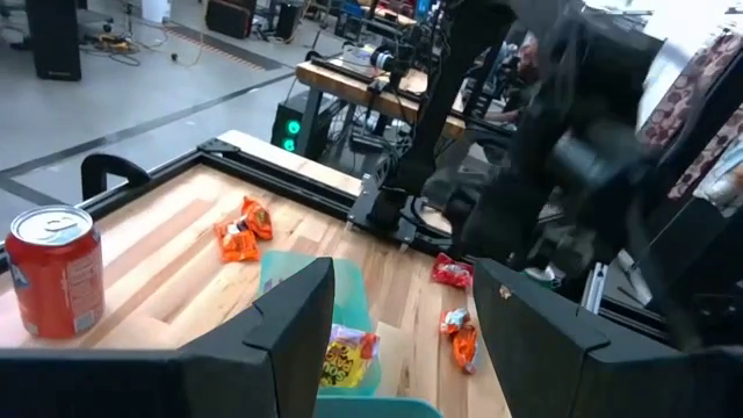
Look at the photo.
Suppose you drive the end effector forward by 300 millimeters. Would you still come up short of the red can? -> No.
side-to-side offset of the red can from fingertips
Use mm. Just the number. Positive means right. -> -280
